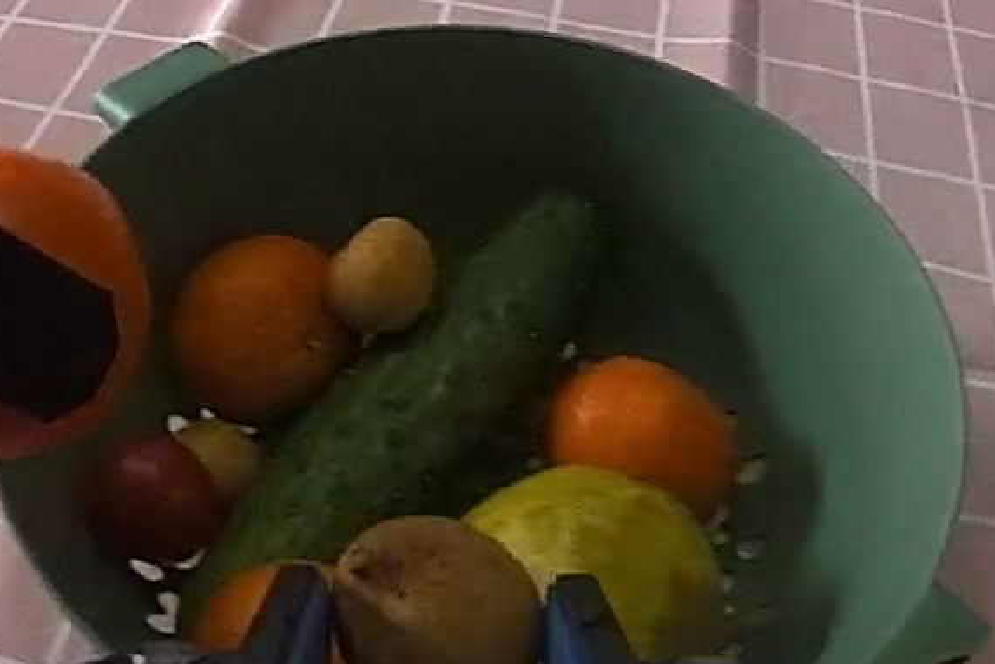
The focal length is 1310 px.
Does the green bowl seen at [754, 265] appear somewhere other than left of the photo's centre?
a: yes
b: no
a
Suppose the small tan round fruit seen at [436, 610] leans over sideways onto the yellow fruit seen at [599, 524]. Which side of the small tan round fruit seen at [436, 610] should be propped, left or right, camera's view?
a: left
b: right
b
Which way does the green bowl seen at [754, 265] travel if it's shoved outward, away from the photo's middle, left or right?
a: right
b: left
a
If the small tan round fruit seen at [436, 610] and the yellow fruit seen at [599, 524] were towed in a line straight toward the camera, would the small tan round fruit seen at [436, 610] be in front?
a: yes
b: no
a
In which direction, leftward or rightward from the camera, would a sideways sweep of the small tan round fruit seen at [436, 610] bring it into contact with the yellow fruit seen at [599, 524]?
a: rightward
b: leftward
a
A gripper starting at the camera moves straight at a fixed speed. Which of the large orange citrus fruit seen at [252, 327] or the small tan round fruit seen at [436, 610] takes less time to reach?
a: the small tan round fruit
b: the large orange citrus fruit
a
